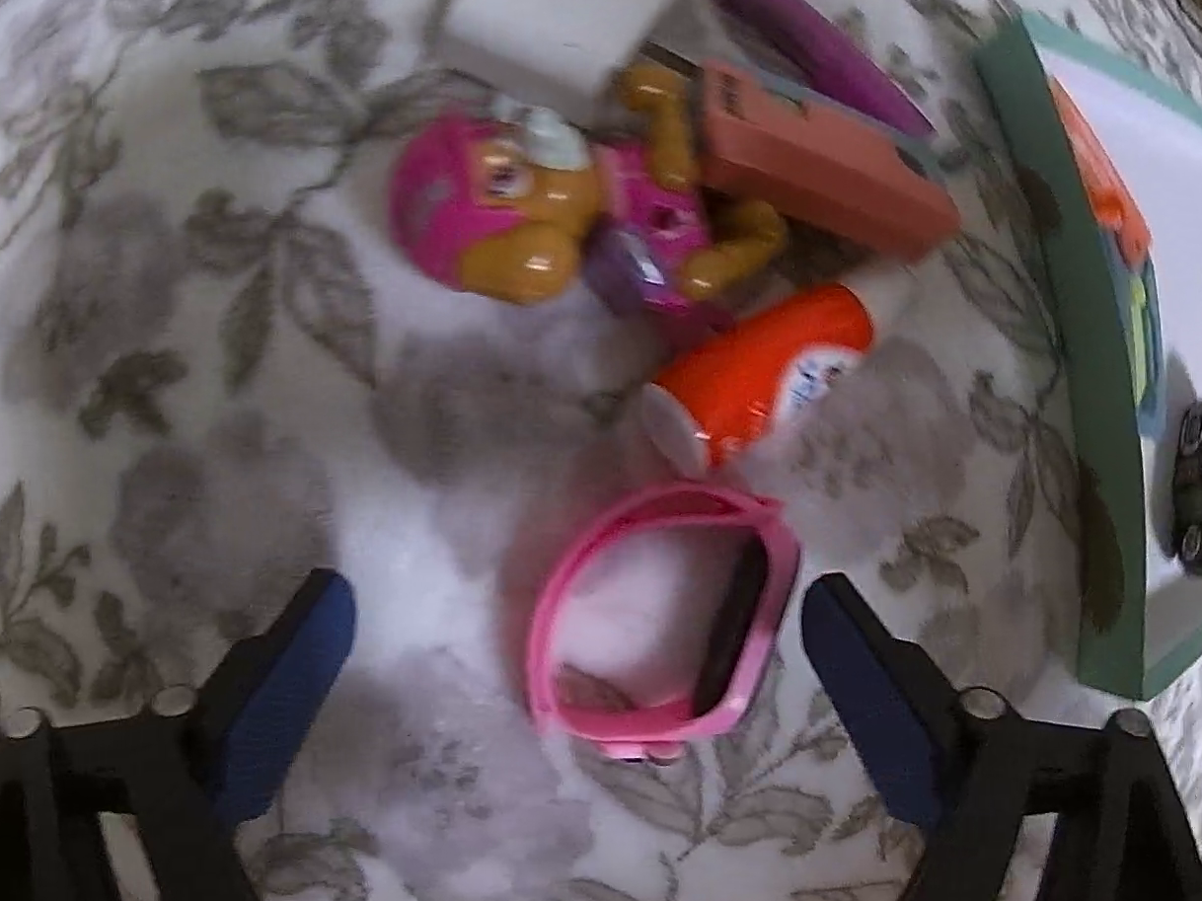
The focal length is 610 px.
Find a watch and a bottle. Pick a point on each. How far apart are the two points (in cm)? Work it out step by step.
Watch: at (651, 617), depth ≈ 12.7 cm
Bottle: at (761, 371), depth ≈ 11.2 cm
Difference across the image ≈ 5.6 cm
Depth difference = 12.7 − 11.2 = 1.5 cm
Straight-line distance = √(difference across the image² + depth difference²) = √(5.6² + 1.5²) = 5.8 cm
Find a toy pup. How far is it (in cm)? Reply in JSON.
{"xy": [545, 213], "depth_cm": 10.5}
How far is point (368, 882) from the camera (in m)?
0.110
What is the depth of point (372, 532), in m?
0.123
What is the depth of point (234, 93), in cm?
13.1
